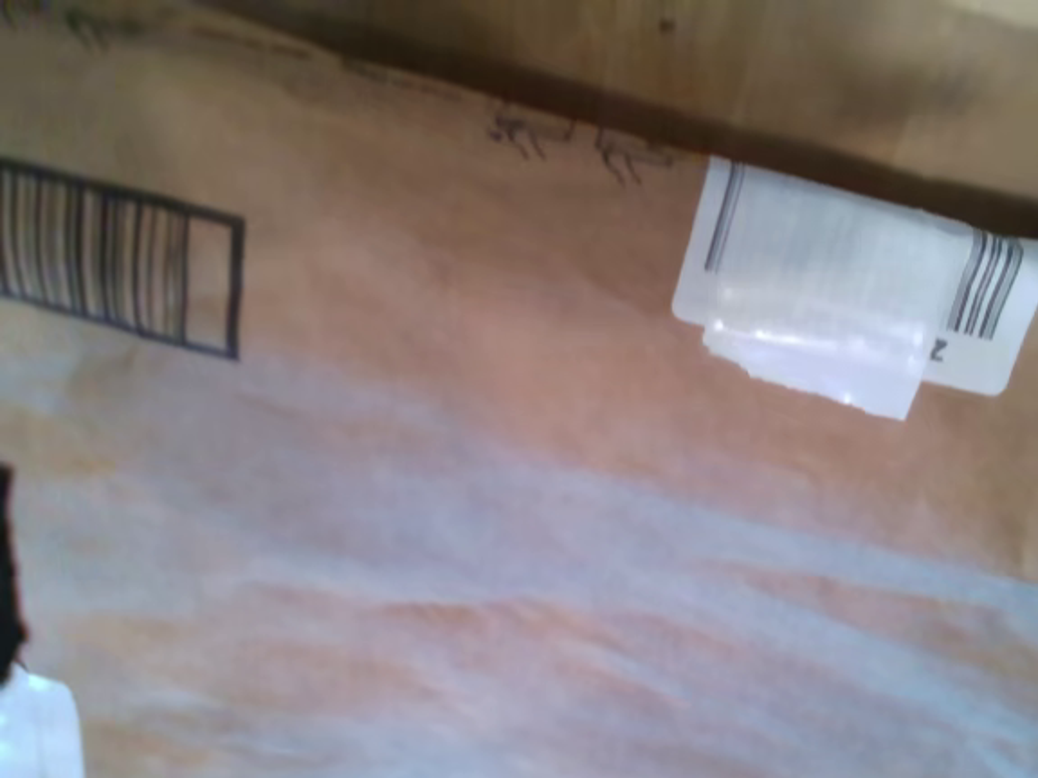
Query: Let me know the length of the white shipping label. Measure in meters. Roughly is fine.
Result: approx. 0.08 m
Query: From this photo, how wide is the white shipping label? Measure in meters. Roughly is fine.
Result: approx. 0.04 m
Query: Depth to the printed barcode, please. Measure in meters. Roughly is fine.
Result: approx. 0.27 m
Query: I'd like the distance from the camera to the white shipping label. Measure in meters. Roughly is fine.
Result: approx. 0.24 m
